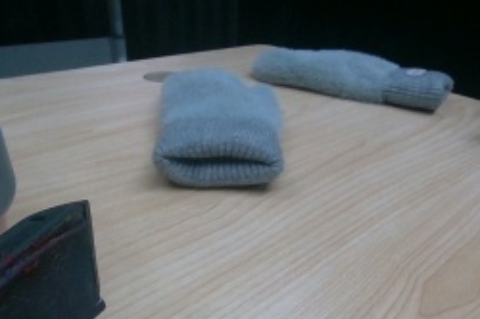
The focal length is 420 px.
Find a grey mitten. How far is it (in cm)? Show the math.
Position in the image: (221, 118)
Opposite edges: (162, 128), (279, 128)
Span in pixels = 279 - 162 = 117 px
Physical span ~ 8.0 cm
Depth = focal length * physical span / span in pixels = 420 * 8.0 / 117 = 28.7 cm
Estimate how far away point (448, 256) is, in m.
0.22
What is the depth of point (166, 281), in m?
0.20
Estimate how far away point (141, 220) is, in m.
0.24
